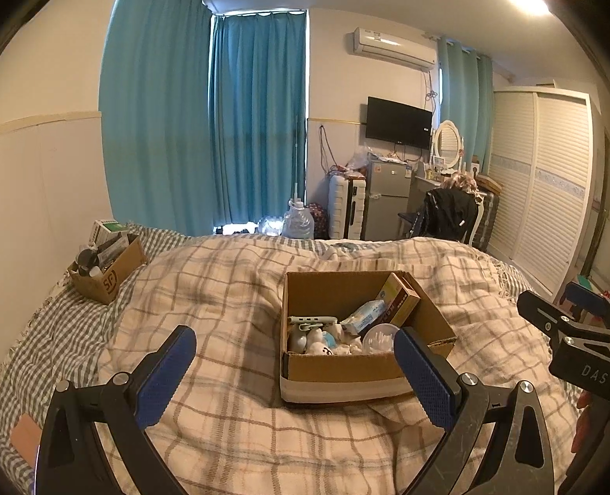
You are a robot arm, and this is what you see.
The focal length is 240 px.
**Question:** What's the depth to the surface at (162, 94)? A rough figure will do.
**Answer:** 41 in

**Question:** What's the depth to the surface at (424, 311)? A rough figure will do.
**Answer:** 13 in

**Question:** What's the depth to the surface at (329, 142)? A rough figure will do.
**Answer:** 87 in

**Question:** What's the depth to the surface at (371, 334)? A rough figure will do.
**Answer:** 12 in

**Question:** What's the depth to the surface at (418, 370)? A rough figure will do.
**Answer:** 3 in

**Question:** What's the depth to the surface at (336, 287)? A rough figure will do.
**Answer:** 16 in

